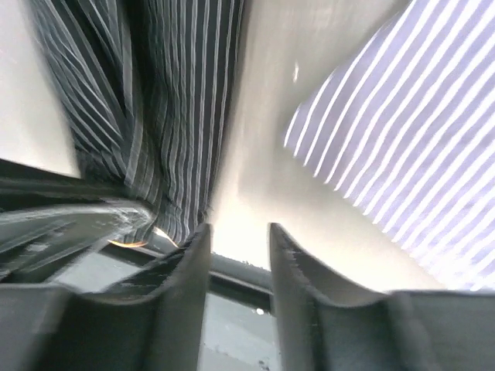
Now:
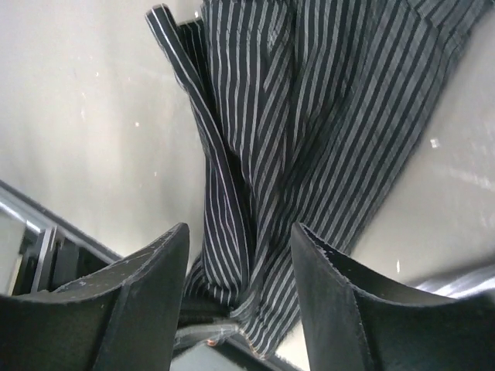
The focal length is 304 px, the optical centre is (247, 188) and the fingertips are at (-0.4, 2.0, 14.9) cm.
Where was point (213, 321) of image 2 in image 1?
[103, 201]
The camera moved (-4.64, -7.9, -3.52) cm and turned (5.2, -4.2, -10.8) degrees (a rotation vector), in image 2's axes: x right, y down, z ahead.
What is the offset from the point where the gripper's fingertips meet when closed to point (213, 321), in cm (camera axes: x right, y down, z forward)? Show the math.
Same point in image 1: (103, 201)
Lens distortion: small
With the camera's turn undone = (103, 201) rotated by (-5.2, 4.2, 10.8) degrees = (126, 203)
Parallax in y = 203 - 321 = -118 px
Pixels from centre = 203 - 188 = 15 px
Depth = (focal length × move down - pixels from centre × move ahead) / parallax = (304 × (-7.9) - 15 × (-3.52)) / (-118) = (-2401.6 - (-52.8)) / (-118) = -2348.8 / (-118) = 19.9 cm
Right of the camera = (x - centre x) × depth / focal length = (213 - 247) × 19.9 / 304 = -2.2 cm
Down from the camera = (y - centre y) × depth / focal length = (321 - 188) × 19.9 / 304 = 8.7 cm
Offset = (right, down, depth) - fingertips = (-2.2, 8.7, 19.9) - (-0.4, 2.0, 14.9) = (-1.8, 6.7, 5.0) cm
Between the fingers? no
